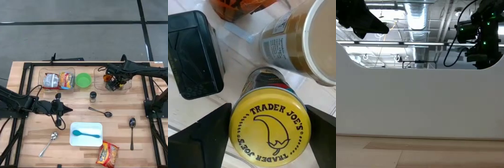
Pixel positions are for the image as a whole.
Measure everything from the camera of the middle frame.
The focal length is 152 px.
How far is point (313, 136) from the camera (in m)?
0.087
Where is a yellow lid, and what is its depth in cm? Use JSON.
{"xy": [268, 125], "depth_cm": 8.4}
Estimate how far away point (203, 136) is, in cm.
6.1
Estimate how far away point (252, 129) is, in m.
0.085
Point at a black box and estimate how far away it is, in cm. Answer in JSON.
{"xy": [190, 55], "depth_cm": 10.1}
